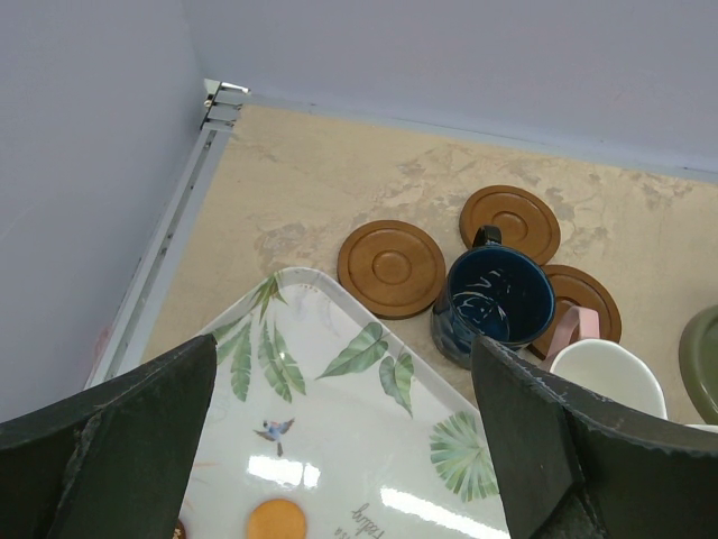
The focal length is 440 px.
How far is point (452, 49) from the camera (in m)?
0.487
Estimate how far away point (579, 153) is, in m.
0.551
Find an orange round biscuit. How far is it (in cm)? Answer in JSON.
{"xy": [277, 519], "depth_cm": 32.8}
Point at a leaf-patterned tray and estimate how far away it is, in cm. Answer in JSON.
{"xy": [330, 420], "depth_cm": 37.1}
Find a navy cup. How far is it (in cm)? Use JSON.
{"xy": [497, 297], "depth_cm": 40.6}
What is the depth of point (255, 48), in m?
0.525
